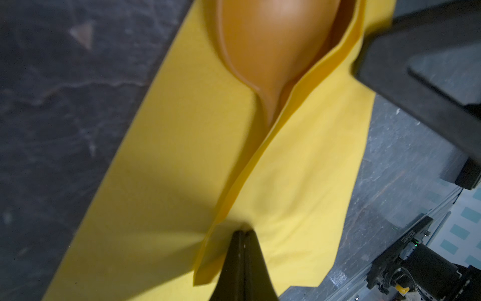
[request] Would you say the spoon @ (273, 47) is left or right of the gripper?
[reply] right
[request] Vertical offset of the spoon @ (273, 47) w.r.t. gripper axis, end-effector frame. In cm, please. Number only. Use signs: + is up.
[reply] 9.0
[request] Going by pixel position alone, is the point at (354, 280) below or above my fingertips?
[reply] below
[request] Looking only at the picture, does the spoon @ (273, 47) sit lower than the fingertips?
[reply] no
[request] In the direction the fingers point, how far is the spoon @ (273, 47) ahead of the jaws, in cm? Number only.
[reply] 0.5
